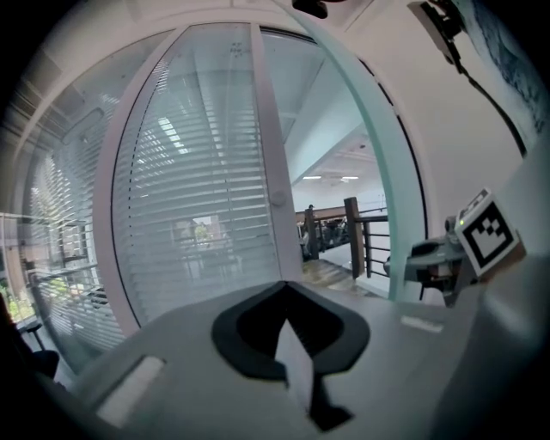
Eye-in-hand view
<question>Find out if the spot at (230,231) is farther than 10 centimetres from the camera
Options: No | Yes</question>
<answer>Yes</answer>
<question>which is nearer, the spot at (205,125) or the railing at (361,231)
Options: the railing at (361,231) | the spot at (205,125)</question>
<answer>the spot at (205,125)</answer>
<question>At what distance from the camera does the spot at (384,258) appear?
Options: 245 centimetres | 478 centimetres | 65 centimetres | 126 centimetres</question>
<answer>126 centimetres</answer>
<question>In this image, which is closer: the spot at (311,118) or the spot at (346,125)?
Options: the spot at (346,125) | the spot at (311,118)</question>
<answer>the spot at (346,125)</answer>
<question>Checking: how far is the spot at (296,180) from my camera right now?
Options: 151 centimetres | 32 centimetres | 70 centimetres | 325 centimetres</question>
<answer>325 centimetres</answer>
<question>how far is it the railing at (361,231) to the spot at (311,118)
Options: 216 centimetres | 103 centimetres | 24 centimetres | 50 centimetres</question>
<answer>216 centimetres</answer>
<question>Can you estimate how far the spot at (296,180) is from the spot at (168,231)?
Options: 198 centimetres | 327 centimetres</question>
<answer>327 centimetres</answer>
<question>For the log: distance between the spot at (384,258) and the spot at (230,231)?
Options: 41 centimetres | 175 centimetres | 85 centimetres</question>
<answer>175 centimetres</answer>
